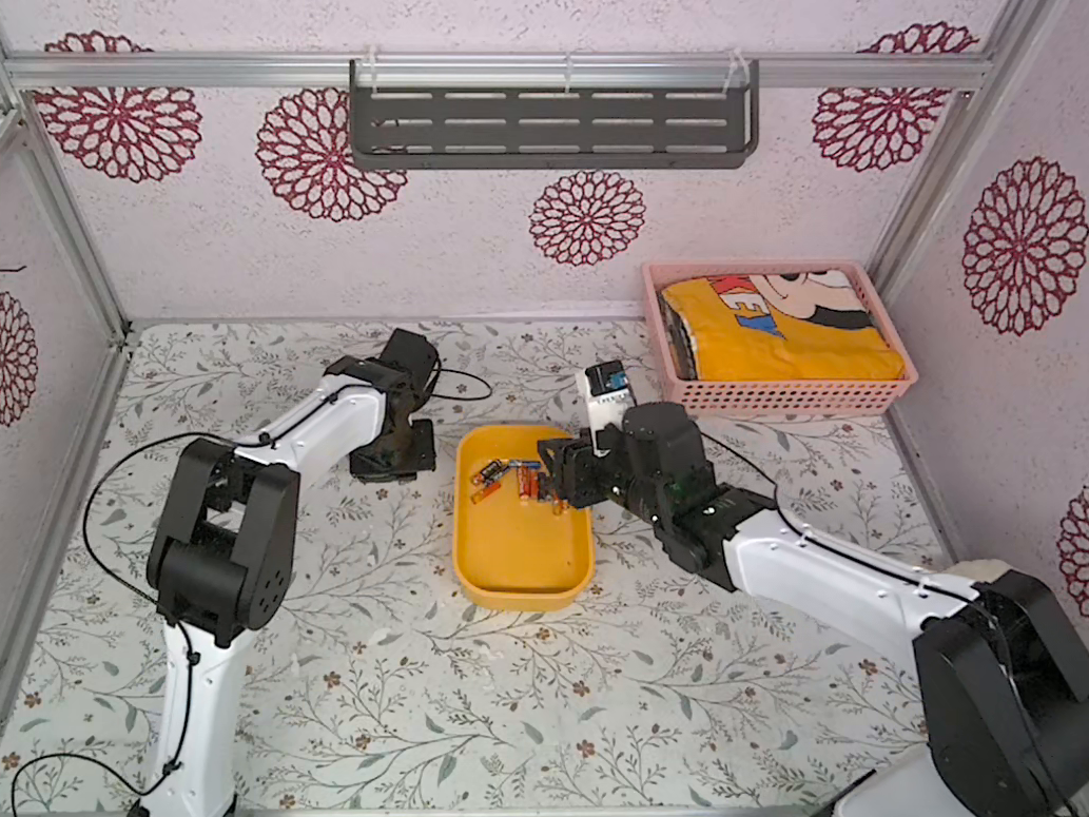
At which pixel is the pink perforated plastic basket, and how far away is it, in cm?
(731, 337), 109.1 cm
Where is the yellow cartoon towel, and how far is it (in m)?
(820, 325), 1.142 m
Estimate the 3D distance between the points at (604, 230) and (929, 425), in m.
0.547
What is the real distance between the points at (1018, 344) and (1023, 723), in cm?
66.9
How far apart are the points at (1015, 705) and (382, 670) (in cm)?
61.4
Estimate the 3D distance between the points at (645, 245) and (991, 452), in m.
0.534
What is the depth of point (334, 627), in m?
0.925
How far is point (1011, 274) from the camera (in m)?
0.958
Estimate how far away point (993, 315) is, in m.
0.993
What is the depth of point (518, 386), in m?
1.164
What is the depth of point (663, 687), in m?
0.876
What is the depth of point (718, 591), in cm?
95.7
